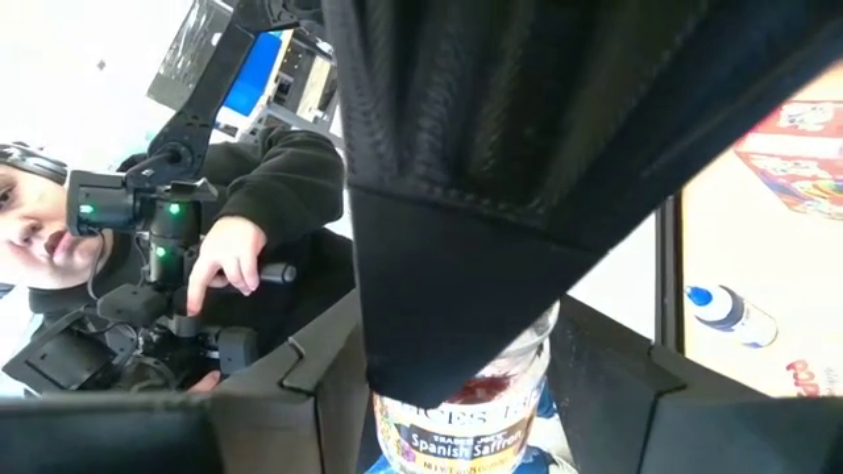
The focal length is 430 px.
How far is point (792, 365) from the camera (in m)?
0.340
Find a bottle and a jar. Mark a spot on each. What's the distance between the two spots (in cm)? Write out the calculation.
Bottle: at (727, 314), depth ~ 38.8 cm
Jar: at (464, 436), depth ~ 8.6 cm
Difference in the image plane ~ 27.5 cm
Depth difference = 38.8 - 8.6 = 30.2 cm
Straight-line distance = sqrt(difference in the image plane**2 + depth difference**2) = sqrt(27.5**2 + 30.2**2) = 40.8 cm
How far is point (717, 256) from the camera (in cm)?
41.4
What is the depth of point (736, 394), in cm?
5.9
